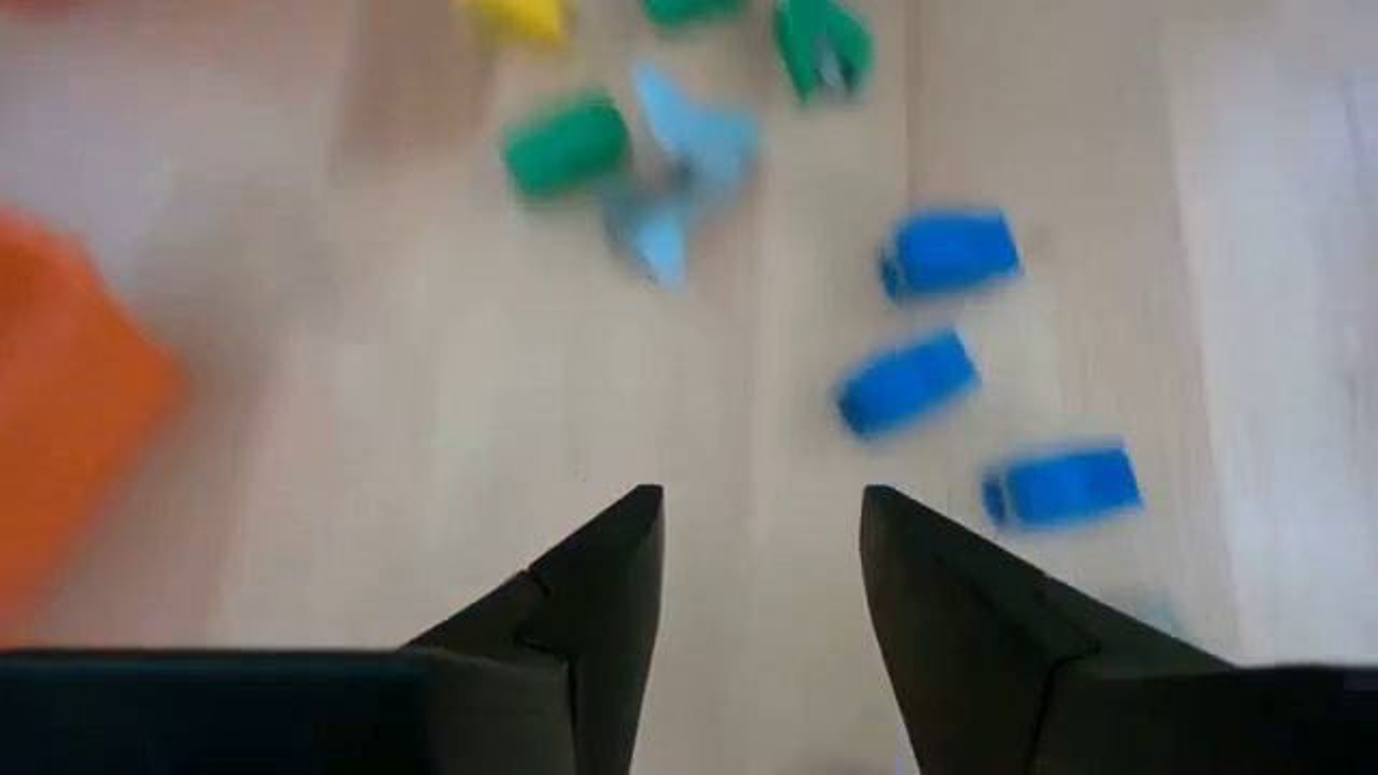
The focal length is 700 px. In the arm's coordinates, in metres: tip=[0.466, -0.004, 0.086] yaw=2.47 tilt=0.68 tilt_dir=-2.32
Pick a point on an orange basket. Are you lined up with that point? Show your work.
Orange basket: pixel (93, 384)
Going straight down, the gripper lands at: (713, 566)
Gap right in the image ≈ -0.148 m
Gap up in the image ≈ 0.037 m
Image right, in the arm's axes = (cos(yaw), sin(yaw)) = (cos(2.47), sin(2.47)) = (-0.783, 0.622)
Image up, in the arm's axes = (-sin(yaw), cos(yaw)) = (-0.622, -0.783)
Move = gap right × image right + gap up × image up = -0.148 × (-0.783, 0.622) + 0.037 × (-0.622, -0.783) = (0.093, -0.121) m
Goal = tip + move = (0.466, -0.004) + (0.093, -0.121) = (0.559, -0.125) m
Distance to move = √(0.093² + (-0.121)²) = 0.153 m
Lined up (within 0.02 m)? 0.153 ≥ 0.02, so no
